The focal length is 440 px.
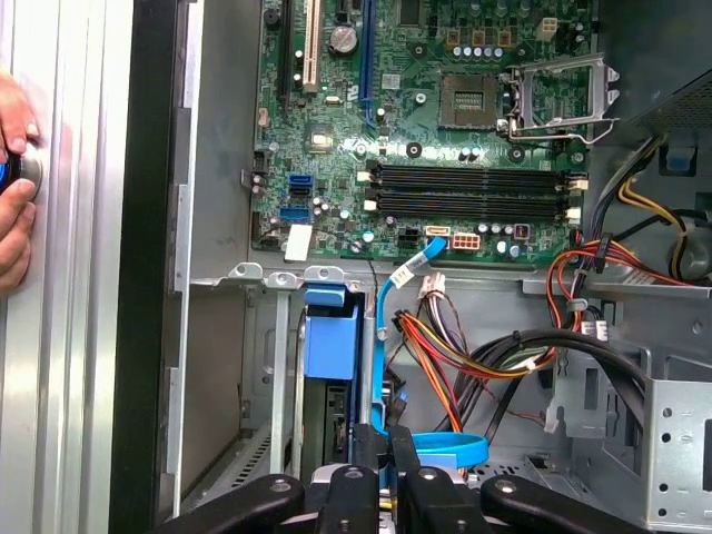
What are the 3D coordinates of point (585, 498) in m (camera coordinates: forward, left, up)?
(0.282, -0.149, -0.147)

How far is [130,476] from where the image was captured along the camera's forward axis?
0.18 m

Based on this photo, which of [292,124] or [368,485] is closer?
[368,485]

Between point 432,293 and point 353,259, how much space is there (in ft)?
0.21

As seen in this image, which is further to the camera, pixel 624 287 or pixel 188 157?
pixel 624 287

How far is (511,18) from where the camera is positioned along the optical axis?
0.32m

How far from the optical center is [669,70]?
24.1 cm

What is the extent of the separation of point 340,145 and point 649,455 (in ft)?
0.87

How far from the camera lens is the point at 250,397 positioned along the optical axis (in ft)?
1.14

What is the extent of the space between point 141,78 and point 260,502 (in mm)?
167

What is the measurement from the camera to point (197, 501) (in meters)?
0.22

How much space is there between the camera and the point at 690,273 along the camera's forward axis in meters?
0.32

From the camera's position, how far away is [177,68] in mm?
179

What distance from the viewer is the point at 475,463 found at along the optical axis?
170 millimetres

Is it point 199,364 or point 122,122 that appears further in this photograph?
point 122,122

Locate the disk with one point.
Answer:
(329, 338)

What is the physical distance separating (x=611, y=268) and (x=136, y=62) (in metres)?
0.29

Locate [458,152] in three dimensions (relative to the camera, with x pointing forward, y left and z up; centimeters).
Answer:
(32.6, -7.6, 8.9)
